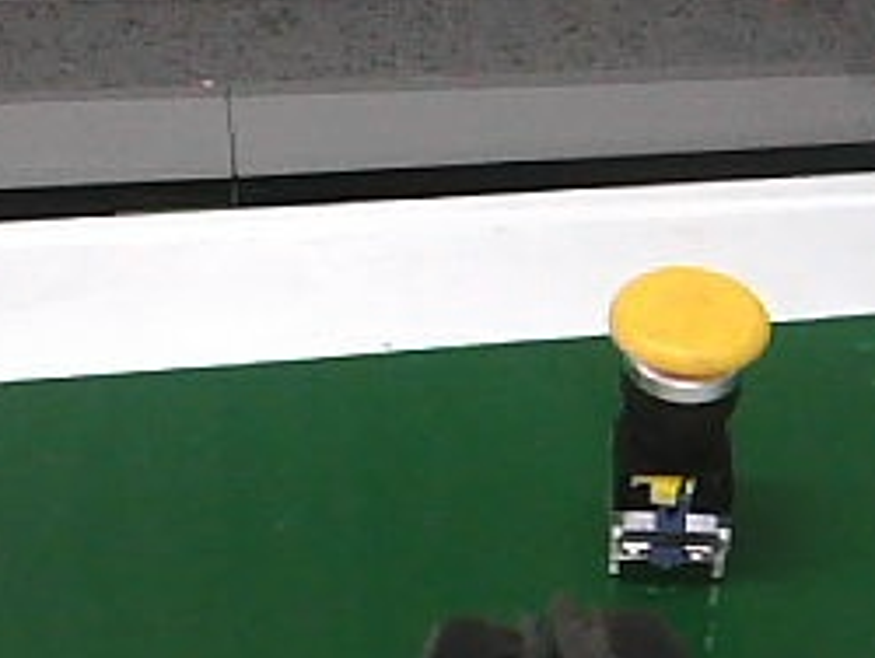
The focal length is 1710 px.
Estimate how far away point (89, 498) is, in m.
0.450
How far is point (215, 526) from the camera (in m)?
0.444
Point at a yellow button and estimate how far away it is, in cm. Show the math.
Pixel: (687, 323)
Edge pixels: (610, 323), (768, 323)
Apparent size = 768 - 610 = 158 px
Real size ≈ 3.7 cm
Distance from the camera = focal length * real size / apparent size = 1710 * 3.7 / 158 = 40.0 cm
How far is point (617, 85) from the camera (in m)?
0.676
